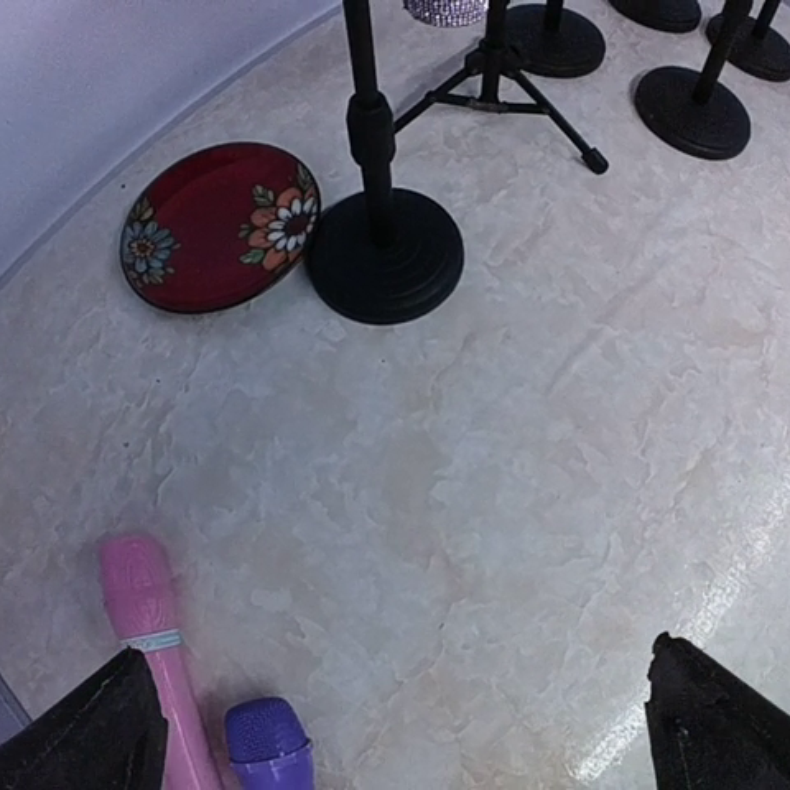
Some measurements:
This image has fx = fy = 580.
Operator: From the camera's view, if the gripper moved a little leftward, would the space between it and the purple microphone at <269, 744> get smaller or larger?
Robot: smaller
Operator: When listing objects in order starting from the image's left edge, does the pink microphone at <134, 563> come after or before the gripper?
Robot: before
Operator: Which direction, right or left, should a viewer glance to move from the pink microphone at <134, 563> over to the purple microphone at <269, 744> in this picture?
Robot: right
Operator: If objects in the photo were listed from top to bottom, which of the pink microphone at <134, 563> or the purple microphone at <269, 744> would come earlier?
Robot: the pink microphone
